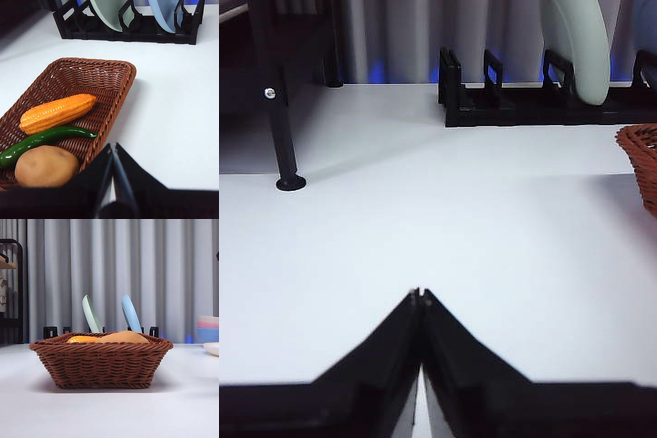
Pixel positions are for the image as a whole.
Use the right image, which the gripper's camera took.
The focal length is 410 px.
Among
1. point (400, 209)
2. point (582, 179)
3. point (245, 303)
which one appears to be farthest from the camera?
point (582, 179)

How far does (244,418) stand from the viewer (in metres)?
0.051

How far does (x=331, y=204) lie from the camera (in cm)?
38.2

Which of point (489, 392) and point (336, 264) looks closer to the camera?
point (489, 392)

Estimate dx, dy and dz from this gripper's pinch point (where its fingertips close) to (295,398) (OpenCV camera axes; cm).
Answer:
(-1.3, -0.4, -7.9)

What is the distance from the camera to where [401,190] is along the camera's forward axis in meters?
0.410

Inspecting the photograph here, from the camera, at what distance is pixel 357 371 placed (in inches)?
3.17

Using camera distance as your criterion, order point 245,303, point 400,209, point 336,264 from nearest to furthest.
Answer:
point 245,303 < point 336,264 < point 400,209

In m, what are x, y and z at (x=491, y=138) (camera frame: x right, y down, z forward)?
(0.068, -0.103, 0.532)

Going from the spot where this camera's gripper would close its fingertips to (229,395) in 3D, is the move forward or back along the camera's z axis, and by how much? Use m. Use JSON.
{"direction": "back", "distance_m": 0.079}

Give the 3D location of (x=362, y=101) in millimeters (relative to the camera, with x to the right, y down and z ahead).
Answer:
(-118, -184, 646)

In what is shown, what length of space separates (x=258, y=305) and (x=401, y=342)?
0.210 m

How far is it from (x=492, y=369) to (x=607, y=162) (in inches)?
17.55

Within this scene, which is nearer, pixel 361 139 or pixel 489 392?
pixel 489 392

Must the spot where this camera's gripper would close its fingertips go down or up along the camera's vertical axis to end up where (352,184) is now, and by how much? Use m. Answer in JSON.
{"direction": "up", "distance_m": 0.062}

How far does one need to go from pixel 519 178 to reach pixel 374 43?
0.439 m

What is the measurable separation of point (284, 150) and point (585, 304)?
284mm

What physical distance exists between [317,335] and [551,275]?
0.170m

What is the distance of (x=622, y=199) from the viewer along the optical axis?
1.345ft

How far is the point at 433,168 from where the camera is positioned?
0.454 meters

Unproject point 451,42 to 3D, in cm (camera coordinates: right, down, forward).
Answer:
(2.3, -31.7, 74.9)

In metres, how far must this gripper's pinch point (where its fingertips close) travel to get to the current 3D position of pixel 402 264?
0.181

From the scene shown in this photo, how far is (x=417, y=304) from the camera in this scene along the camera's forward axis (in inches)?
4.56

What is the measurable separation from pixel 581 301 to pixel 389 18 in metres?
0.606

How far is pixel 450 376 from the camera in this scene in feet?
0.262

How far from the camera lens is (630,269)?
0.319 m
